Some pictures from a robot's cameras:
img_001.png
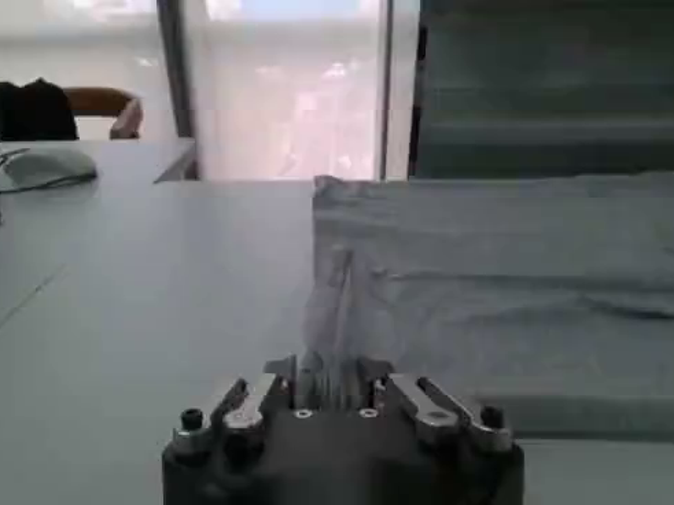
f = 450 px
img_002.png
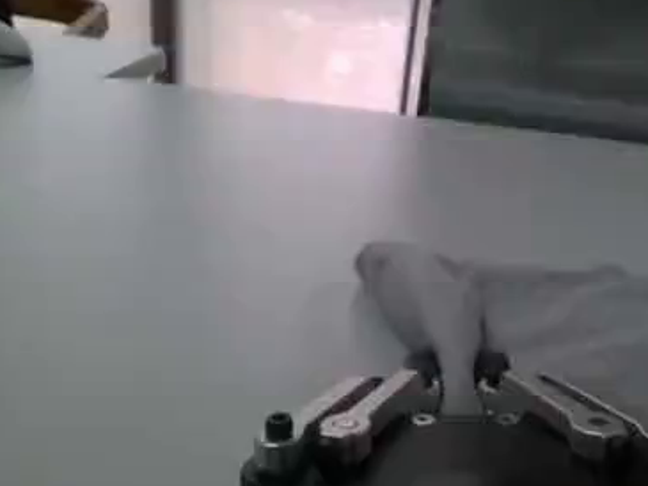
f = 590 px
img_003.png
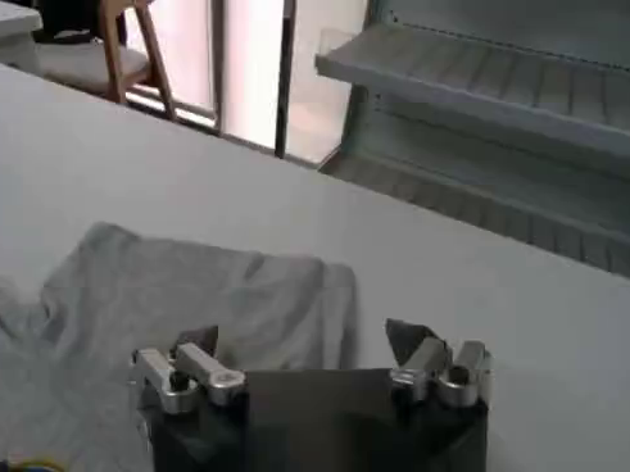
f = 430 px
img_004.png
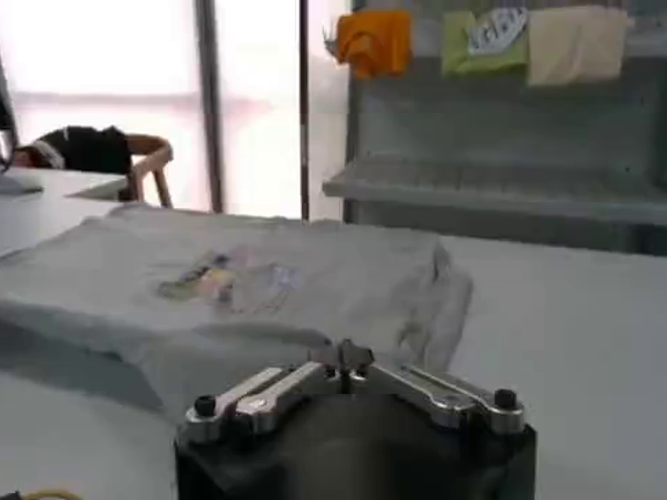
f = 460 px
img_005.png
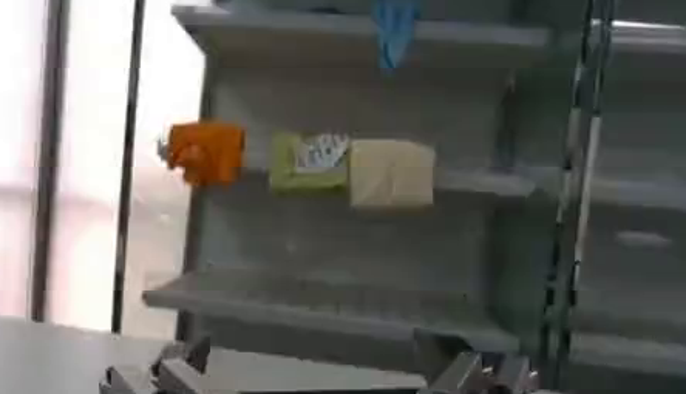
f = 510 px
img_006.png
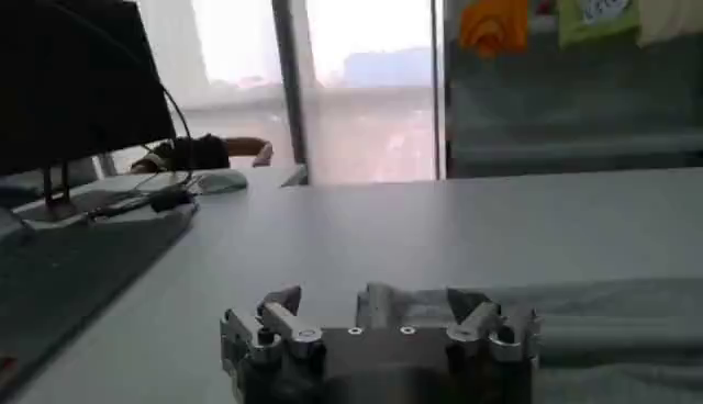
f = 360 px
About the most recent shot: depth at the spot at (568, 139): 1134 mm
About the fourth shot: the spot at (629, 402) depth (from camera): 343 mm
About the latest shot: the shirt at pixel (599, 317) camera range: 271 mm
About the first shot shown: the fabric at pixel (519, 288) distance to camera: 283 mm
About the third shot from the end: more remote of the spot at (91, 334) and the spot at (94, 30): the spot at (94, 30)
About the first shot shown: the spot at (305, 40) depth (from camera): 1461 mm
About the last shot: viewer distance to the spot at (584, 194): 519 mm
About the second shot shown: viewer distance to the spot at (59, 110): 511 mm
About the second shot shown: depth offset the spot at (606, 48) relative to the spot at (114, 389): 1146 mm
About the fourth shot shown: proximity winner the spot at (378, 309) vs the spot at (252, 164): the spot at (378, 309)
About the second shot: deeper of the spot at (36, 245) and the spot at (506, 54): the spot at (506, 54)
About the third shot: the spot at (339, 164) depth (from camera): 1264 mm
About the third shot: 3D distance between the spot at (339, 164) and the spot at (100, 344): 1097 mm
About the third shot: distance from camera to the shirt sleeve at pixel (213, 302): 248 mm
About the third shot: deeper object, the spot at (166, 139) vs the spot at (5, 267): the spot at (166, 139)
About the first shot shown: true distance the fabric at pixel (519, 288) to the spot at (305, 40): 1390 mm
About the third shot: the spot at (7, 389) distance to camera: 190 mm
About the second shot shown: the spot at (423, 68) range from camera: 976 mm
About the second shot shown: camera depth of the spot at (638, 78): 1340 mm
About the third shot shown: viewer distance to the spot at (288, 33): 768 mm
